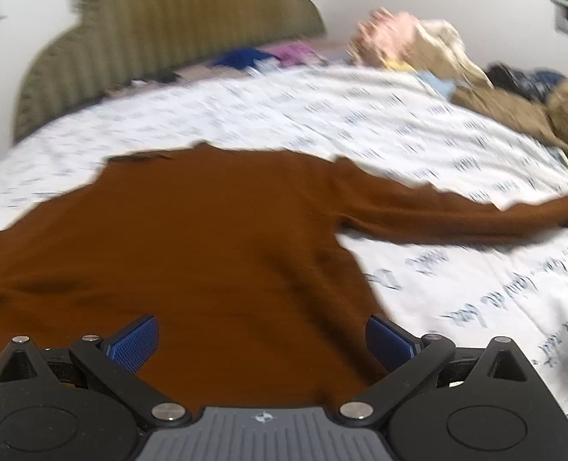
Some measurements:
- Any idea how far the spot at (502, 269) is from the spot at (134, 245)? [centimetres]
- Roughly 34.8 centimetres
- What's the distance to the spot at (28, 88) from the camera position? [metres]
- Roughly 0.798 metres
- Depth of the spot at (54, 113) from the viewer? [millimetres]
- Roughly 922 millimetres
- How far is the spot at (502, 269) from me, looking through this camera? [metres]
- Roughly 0.247 metres
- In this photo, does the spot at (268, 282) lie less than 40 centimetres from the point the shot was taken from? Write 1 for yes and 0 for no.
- 1
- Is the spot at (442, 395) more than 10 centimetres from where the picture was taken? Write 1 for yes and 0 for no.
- 0
